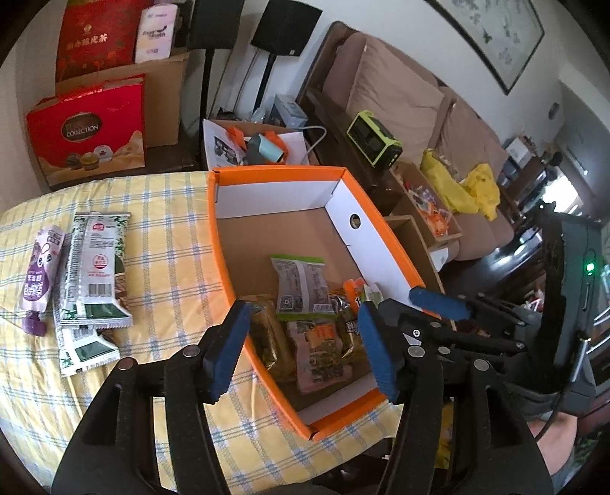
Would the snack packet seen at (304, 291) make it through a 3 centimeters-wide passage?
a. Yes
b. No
b. No
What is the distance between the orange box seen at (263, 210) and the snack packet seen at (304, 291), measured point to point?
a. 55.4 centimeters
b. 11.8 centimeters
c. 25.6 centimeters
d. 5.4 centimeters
b. 11.8 centimeters
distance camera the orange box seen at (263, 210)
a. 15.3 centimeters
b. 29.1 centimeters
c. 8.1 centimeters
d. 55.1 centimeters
b. 29.1 centimeters
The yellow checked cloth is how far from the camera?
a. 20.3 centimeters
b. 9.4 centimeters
a. 20.3 centimeters
